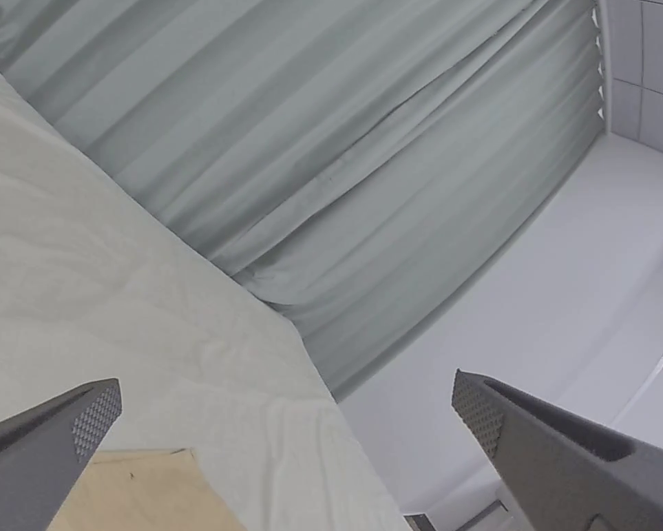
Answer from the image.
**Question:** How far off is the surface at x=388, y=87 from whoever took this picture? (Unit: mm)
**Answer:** Looks like 1264 mm.

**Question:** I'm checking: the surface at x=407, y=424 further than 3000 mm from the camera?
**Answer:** No

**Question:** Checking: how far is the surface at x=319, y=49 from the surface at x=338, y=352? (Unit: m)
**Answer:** I'd say 1.607 m.

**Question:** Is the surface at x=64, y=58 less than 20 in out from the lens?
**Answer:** No

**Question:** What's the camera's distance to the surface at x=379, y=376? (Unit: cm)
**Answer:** Maybe 228.9 cm.

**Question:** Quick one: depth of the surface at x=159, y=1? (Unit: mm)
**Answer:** Roughly 749 mm.

